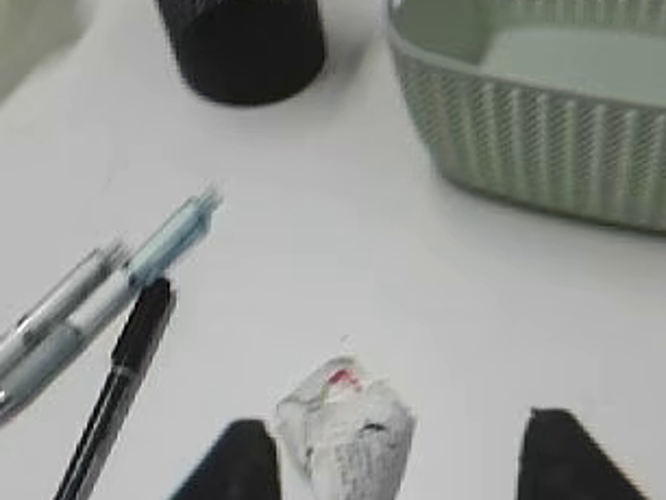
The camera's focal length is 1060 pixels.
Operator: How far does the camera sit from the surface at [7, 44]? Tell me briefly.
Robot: The scene depth at the surface at [7, 44] is 22.8 inches.
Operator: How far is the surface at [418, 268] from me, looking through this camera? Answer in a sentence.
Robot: From the lens, the surface at [418, 268] is about 18.0 inches away.
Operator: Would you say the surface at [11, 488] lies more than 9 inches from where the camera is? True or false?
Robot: True
